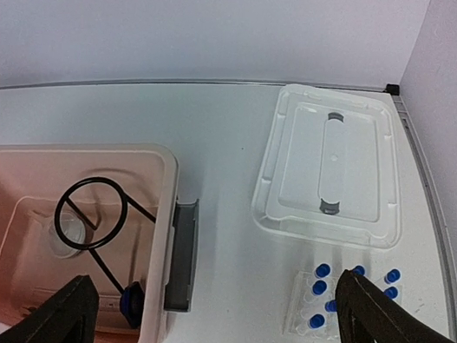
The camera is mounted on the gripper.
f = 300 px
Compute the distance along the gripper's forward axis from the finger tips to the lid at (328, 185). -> approximately 28.1 cm
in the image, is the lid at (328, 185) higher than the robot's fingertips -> yes
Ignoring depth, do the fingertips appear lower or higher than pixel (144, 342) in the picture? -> higher
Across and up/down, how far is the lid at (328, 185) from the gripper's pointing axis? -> 16.8 cm right, 15.1 cm down
